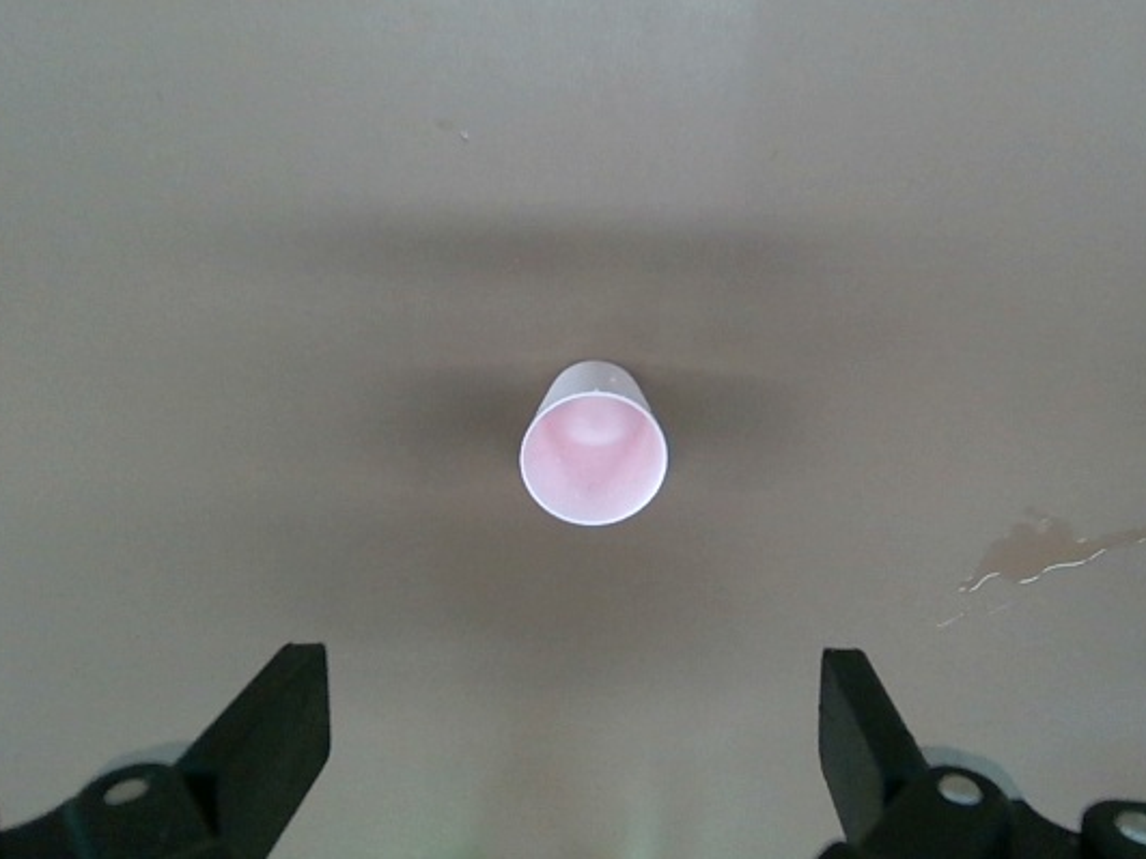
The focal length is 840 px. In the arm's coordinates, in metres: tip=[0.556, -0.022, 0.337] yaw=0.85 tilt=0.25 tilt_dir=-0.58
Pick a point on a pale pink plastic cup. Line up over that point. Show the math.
Pale pink plastic cup: at (593, 455)
Where the gripper would land: (591, 265)
Gap right in the image ≈ -0.002 m
Gap up in the image ≈ -0.108 m
Image right, in the arm's axes = (cos(yaw), sin(yaw)) = (cos(0.85), sin(0.85)) = (0.660, 0.751)
Image up, in the arm's axes = (-sin(yaw), cos(yaw)) = (-0.751, 0.660)
Move = gap right * image right + gap up * image up = -0.002 * (0.660, 0.751) + (-0.108) * (-0.751, 0.660) = (0.080, -0.073) m
New position = tip + move = (0.556, -0.022) + (0.080, -0.073) = (0.636, -0.095) m
Length of the move = sqrt(0.080^2 + (-0.073)^2) = 0.108 m
Already lined up (within 0.02 m)? 0.108 >= 0.02, so no
